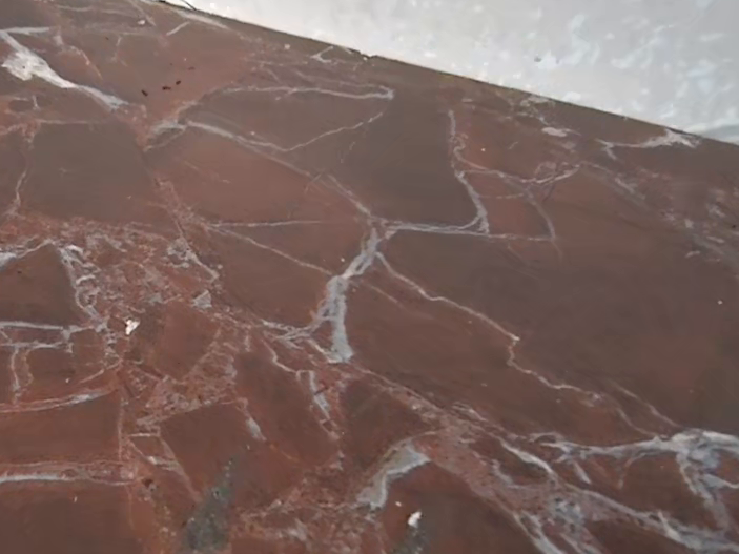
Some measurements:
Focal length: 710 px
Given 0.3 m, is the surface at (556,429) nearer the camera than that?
Yes.
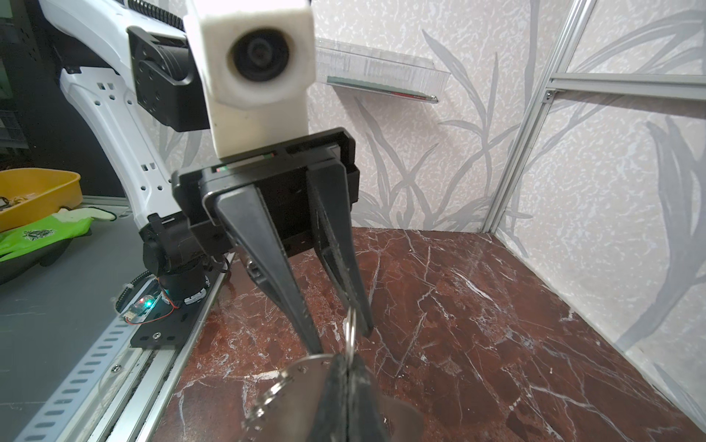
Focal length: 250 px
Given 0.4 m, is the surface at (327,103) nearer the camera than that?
No.
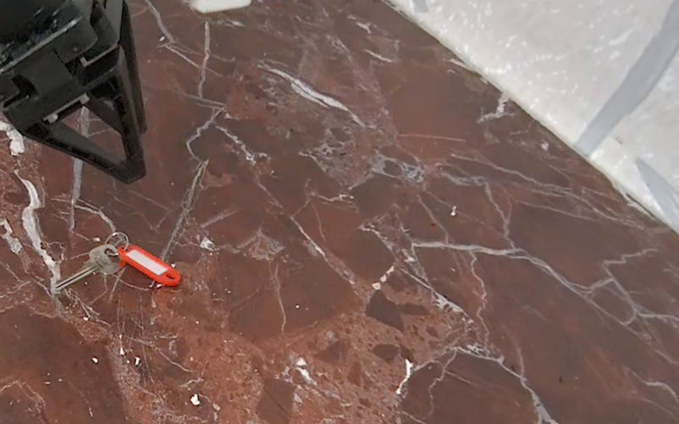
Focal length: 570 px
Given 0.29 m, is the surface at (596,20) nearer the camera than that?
No.
